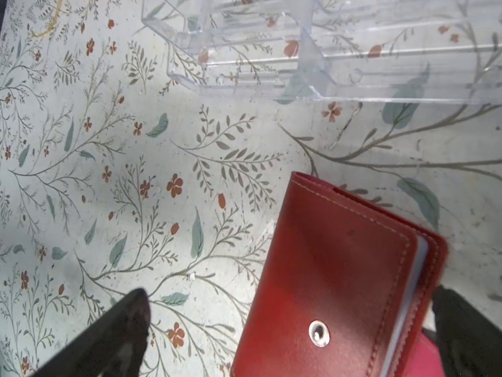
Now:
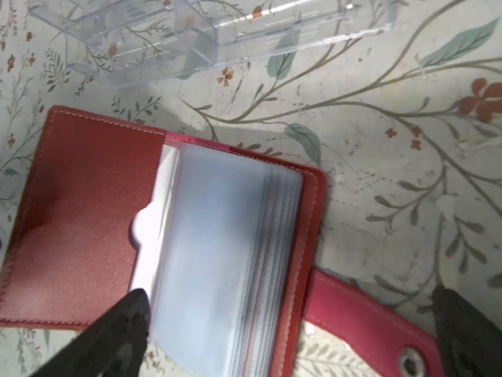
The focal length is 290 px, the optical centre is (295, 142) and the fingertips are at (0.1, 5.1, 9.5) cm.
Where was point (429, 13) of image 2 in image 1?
out of view
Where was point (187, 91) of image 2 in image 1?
[286, 117]
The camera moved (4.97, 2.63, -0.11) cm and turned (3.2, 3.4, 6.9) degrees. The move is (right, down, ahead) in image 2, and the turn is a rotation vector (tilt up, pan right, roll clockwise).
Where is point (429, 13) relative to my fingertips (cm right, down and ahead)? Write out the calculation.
Same point in image 1: out of view, so can't triangulate
Depth by eye ≈ 12.0 cm
Right of the camera ≈ 5.6 cm
Down from the camera ≈ -5.0 cm
Offset = (right, down, depth) − fingertips = (5.6, -5.0, 12.0) − (0.1, 5.1, 9.5) = (5.5, -10.1, 2.5) cm
Would the fingertips close on that exact spot? no
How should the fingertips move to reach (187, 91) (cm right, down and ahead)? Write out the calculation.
Same point in image 1: (286, 117)
Lens distortion: small
Corrected for the turn = (286, 117) rotated by (-3.2, -3.4, -6.9) degrees = (267, 135)
Disparity in x = 267 − 187 = 80 px
Pixels from centre = 267 − 295 = -28 px
Depth = (focal length × move right − pixels from centre × move ahead) / disparity = (290 × 4.97 − (-28) × (-0.11)) / 80 = (1441.3 − 3.08) / 80 = 1438.22 / 80 = 18.0 cm
Right of the camera ≈ -6.7 cm
Down from the camera ≈ -2.9 cm
Offset = (right, down, depth) − fingertips = (-6.7, -2.9, 18.0) − (0.1, 5.1, 9.5) = (-6.8, -8.0, 8.5) cm
Would the fingertips close on that exact spot? no
